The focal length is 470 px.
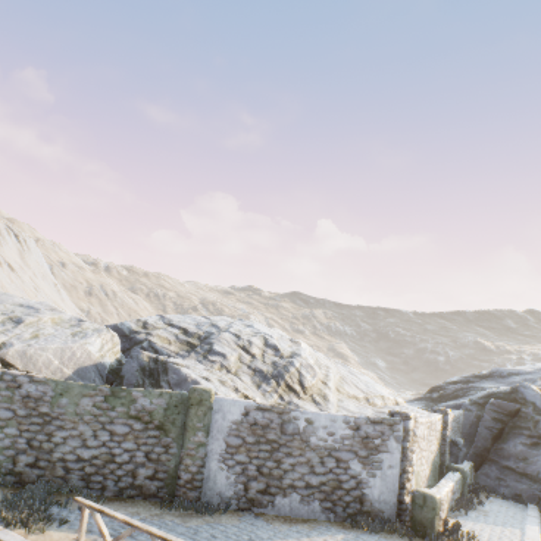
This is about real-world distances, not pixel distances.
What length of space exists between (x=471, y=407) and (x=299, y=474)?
46.6 ft

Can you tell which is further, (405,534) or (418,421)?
(418,421)

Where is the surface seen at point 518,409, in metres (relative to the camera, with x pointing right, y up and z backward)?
(10.80, -6.21, -20.98)

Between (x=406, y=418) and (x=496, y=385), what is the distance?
58.0 ft

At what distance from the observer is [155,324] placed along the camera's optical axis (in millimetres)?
23545

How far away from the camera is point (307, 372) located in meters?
22.2

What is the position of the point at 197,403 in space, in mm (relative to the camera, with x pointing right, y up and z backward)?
(-2060, -3779, -12809)

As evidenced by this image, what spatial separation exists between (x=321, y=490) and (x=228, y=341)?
1074cm

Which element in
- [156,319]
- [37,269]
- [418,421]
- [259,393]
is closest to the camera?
[418,421]

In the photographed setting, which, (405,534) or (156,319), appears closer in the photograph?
(405,534)

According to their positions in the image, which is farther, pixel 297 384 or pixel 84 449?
pixel 297 384

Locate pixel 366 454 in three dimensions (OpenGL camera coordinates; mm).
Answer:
(2715, -5319, -13239)

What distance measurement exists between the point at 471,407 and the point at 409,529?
12.7m

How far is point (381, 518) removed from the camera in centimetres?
1295

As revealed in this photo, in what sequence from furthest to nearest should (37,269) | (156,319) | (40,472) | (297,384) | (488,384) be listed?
1. (37,269)
2. (488,384)
3. (156,319)
4. (297,384)
5. (40,472)

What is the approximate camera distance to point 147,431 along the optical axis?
41.5ft

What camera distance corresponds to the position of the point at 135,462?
12463 mm

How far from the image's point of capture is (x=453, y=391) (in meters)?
30.7

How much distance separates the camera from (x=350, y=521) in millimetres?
12753

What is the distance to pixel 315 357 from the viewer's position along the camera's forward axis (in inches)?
1055

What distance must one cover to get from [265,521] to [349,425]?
3.50m

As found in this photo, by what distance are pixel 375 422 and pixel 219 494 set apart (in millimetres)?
4861

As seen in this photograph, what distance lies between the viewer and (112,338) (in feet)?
59.4
